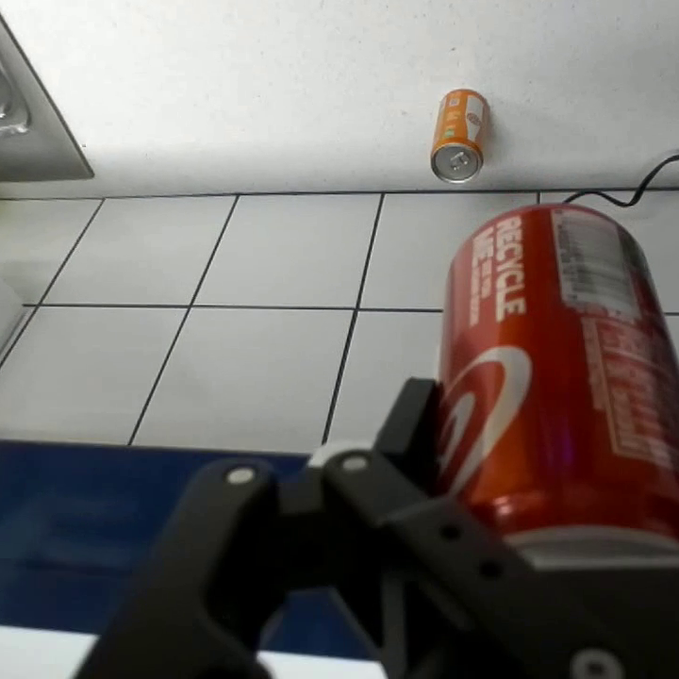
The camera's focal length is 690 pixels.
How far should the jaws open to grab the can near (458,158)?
It's about 5.0 centimetres across.
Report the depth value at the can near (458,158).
Roughly 73.6 centimetres from the viewpoint.
